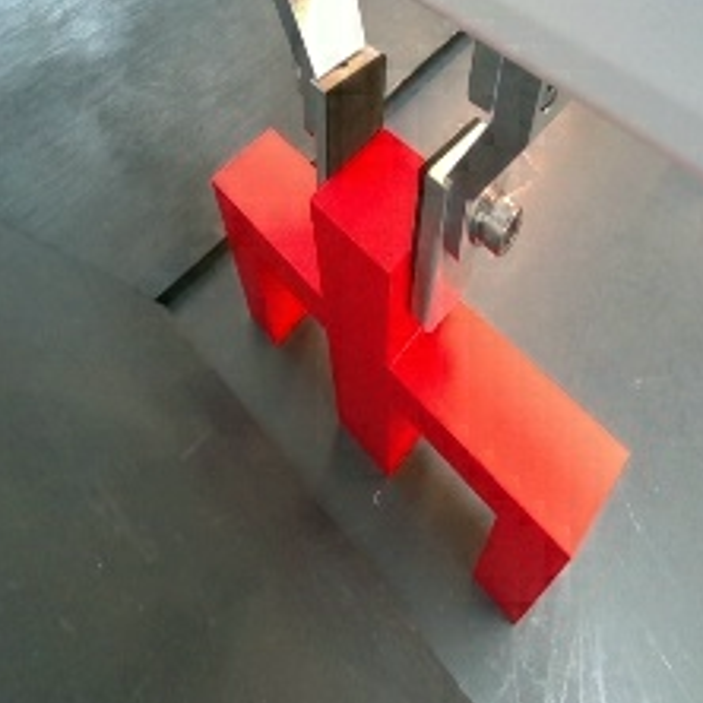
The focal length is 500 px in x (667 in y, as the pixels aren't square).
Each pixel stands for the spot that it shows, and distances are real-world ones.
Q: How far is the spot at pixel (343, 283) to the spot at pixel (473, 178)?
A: approximately 5.5 cm
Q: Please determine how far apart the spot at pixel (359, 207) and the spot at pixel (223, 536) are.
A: approximately 8.6 cm
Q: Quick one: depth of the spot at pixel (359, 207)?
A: approximately 14.4 cm
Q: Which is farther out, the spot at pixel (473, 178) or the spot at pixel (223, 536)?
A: the spot at pixel (223, 536)
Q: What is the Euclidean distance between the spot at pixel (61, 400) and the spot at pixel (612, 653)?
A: approximately 19.8 cm
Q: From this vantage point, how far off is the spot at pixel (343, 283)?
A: approximately 15.7 cm
